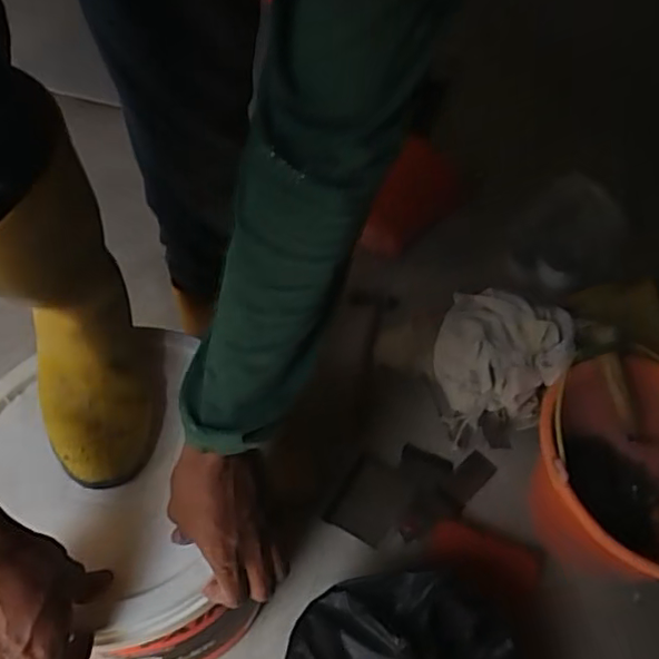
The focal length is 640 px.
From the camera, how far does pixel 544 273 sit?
117.2 cm

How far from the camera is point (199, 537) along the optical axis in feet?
1.628

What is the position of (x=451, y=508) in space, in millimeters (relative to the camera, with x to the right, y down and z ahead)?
(185, 271, 969)

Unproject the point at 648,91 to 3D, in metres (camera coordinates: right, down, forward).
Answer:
(0.563, -0.419, 1.128)

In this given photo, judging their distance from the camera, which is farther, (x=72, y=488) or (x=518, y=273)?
(x=518, y=273)

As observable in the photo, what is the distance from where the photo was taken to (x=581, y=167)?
1141 millimetres

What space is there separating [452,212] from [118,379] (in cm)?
77.6

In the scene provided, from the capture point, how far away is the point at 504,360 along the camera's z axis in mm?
918

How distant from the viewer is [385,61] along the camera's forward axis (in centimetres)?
32.3

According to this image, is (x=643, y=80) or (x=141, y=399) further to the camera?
(x=643, y=80)

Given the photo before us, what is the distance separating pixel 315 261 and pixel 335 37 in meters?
0.140

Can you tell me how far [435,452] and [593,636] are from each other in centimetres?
32.9

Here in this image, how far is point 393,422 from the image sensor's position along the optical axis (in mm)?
1048

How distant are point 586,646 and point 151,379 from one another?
26.90 inches

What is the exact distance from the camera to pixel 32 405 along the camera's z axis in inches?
25.62

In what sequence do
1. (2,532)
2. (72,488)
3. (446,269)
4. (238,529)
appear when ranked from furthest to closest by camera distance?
(446,269) → (72,488) → (238,529) → (2,532)

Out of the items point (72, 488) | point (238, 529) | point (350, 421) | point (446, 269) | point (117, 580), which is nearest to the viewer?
point (238, 529)

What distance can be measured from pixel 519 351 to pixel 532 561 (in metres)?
0.308

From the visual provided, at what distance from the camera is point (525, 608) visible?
34.79 inches

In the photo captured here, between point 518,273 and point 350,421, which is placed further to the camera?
point 518,273

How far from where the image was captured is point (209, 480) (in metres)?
0.489

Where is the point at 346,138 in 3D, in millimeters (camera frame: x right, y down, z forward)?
(10, -106, 354)

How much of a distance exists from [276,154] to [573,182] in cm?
89.4
